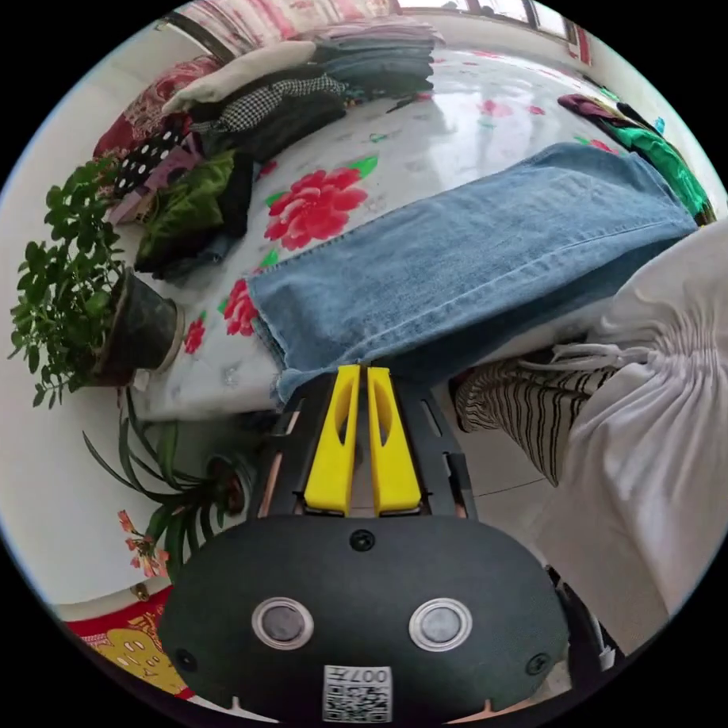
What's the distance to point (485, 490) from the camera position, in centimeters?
about 91 centimeters

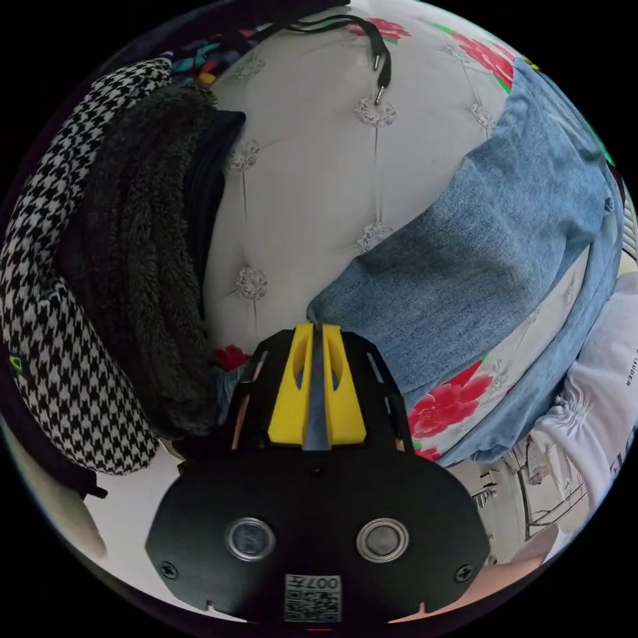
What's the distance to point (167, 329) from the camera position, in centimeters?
about 14 centimeters

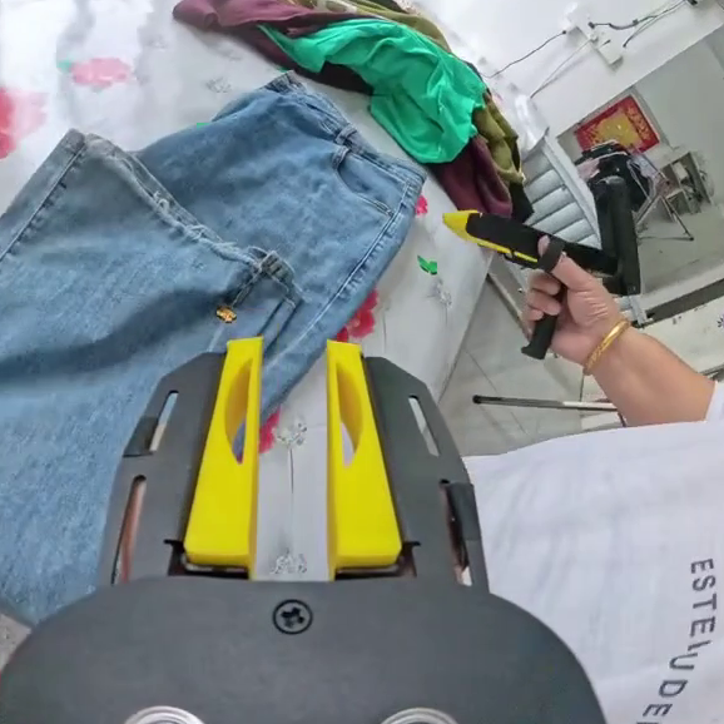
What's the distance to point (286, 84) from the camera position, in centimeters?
about 36 centimeters

